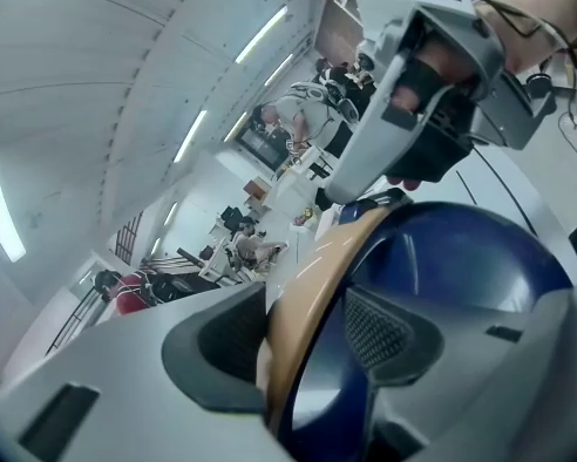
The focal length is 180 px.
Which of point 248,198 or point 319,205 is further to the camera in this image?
point 248,198

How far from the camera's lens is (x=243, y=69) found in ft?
9.837

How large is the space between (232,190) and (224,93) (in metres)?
2.710

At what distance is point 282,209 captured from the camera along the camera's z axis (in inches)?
62.94

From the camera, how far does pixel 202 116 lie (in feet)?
8.475

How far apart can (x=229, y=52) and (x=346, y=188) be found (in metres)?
3.812

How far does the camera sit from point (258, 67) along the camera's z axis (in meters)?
3.439

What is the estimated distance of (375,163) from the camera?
9.6 centimetres

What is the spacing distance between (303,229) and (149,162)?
343.8 cm

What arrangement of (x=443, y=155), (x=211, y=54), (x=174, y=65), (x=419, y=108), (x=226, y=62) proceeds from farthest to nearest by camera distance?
(x=226, y=62) → (x=211, y=54) → (x=174, y=65) → (x=443, y=155) → (x=419, y=108)

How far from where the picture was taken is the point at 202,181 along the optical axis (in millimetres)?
5003

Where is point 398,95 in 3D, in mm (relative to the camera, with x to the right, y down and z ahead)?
(63, -76, 71)

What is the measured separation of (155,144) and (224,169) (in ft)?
7.673

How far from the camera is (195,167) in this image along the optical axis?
15.858 feet

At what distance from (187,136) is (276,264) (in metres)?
2.788

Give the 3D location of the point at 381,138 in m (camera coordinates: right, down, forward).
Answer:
(0.055, -0.053, 0.086)

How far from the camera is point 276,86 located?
460.5cm

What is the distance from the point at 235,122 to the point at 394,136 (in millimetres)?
5982

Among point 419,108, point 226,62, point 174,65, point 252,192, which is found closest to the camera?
point 419,108

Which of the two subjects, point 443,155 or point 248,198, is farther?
point 248,198

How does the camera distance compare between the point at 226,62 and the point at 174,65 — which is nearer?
the point at 174,65

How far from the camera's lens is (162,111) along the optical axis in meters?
2.090

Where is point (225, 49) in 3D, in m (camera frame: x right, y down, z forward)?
(-1.154, -2.973, 1.959)
